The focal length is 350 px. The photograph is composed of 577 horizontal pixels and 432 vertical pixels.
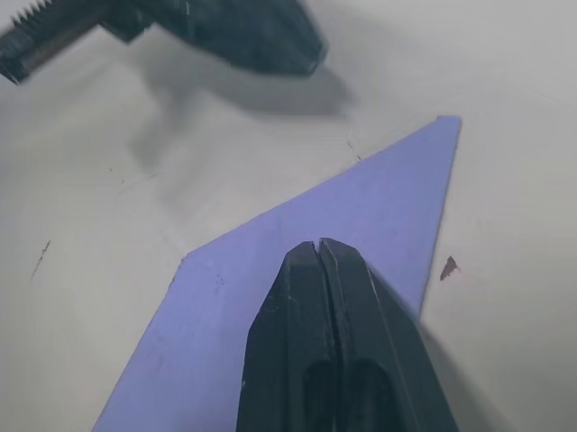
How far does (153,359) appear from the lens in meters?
0.10

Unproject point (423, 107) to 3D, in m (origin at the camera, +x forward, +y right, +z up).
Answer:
(0.122, 0.047, 0.037)

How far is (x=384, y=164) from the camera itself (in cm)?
11.4

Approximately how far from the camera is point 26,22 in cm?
11.3

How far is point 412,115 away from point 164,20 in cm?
8.9

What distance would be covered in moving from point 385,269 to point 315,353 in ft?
0.14

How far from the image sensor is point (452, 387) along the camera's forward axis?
8.1 cm

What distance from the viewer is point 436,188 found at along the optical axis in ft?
0.34

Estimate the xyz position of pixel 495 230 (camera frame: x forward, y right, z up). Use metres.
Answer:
(0.095, 0.056, -0.005)

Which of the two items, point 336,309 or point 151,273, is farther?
point 151,273

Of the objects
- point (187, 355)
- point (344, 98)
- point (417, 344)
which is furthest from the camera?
point (344, 98)

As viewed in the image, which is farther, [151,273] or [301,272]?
[151,273]

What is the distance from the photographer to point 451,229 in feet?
0.32

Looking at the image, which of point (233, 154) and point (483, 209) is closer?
point (483, 209)

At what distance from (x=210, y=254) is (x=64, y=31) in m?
0.09

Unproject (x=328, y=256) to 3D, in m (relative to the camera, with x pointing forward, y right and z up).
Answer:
(0.083, 0.009, -0.010)

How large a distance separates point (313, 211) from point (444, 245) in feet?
0.13

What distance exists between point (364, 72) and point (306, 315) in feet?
0.35

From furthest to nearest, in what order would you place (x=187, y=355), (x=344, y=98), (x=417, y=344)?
(x=344, y=98), (x=187, y=355), (x=417, y=344)

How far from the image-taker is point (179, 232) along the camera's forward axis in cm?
12.9

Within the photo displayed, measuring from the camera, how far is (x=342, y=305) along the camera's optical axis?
2.65 inches

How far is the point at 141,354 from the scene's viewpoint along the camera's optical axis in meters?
0.11

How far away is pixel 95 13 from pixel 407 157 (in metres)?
0.12
